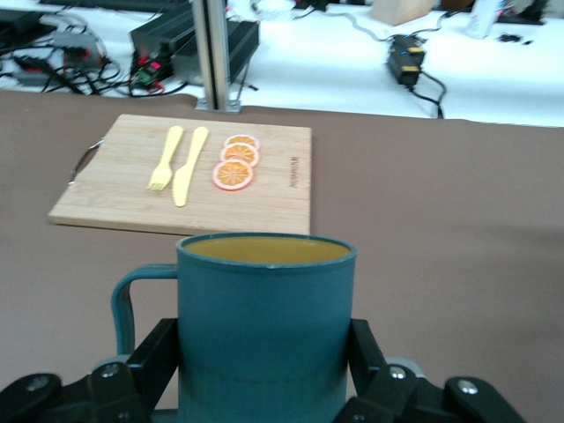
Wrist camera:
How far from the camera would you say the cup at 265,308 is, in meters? 0.111 meters
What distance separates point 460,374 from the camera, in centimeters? 33.2 centimeters
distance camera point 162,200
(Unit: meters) 0.449 meters
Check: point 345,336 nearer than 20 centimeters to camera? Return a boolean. true
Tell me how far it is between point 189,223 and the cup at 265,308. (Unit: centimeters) 33.6 centimeters
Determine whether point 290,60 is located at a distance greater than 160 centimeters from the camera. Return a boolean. false
